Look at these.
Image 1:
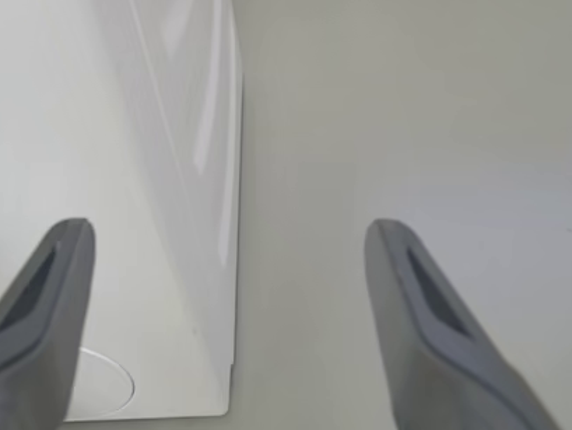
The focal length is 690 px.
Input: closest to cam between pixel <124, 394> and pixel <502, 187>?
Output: Pixel <124, 394>.
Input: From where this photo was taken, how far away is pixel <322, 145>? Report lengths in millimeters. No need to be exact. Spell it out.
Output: Six hundred seventy-two millimetres.
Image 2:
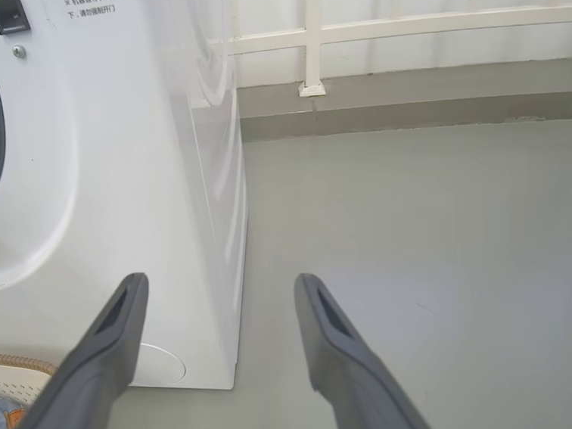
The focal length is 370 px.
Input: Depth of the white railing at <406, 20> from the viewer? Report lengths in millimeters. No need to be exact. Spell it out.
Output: Nine hundred seventy-eight millimetres.
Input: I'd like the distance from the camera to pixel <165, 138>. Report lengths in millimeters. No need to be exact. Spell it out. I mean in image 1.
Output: Three hundred twenty-nine millimetres.
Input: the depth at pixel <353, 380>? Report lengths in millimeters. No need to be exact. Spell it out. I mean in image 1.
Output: Five hundred nine millimetres.
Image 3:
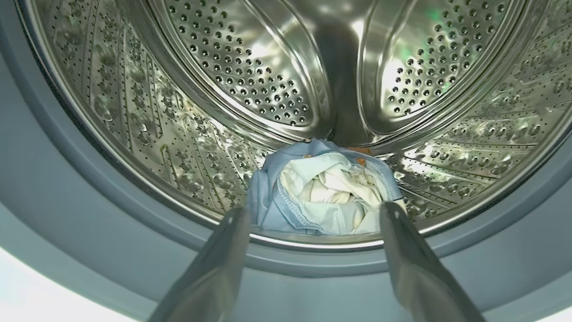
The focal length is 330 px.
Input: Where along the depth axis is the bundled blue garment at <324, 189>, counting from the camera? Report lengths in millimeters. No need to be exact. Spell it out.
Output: Three hundred twenty-one millimetres.
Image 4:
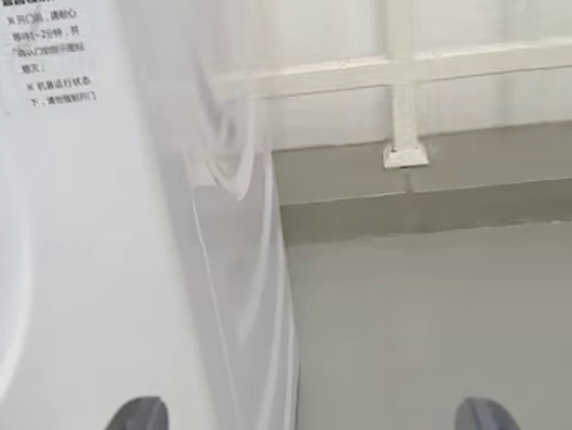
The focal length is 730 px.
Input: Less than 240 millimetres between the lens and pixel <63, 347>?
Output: No.
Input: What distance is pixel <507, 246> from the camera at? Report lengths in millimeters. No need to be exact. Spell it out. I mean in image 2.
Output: Six hundred eighty-seven millimetres.
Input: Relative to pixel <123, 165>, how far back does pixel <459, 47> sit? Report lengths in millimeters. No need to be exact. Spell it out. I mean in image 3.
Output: One hundred seventy-nine millimetres.
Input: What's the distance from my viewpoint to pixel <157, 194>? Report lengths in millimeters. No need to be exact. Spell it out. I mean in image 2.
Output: Two hundred seventy millimetres.
